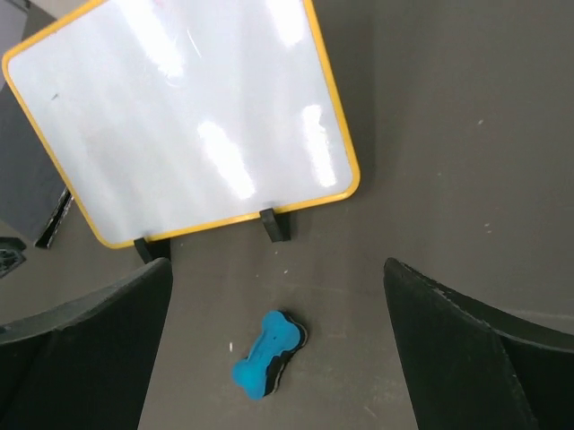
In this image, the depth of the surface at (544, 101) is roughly 27 cm.
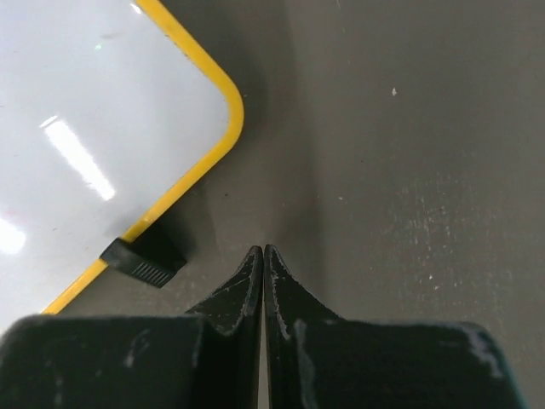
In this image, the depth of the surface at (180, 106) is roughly 14 cm.
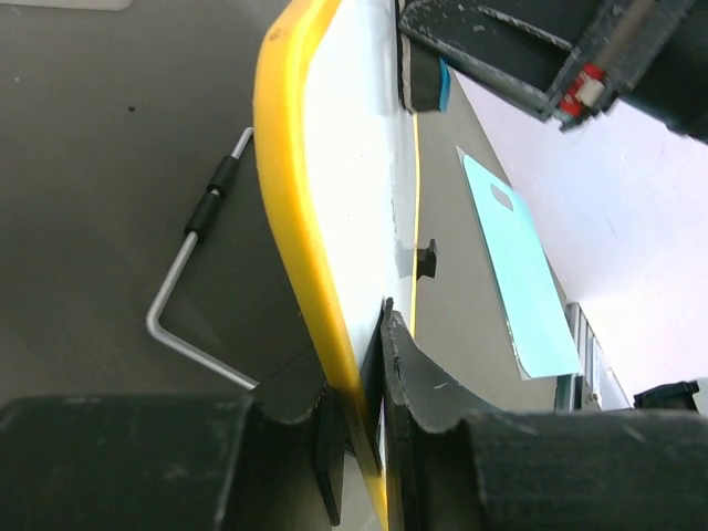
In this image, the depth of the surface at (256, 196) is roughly 25 cm.
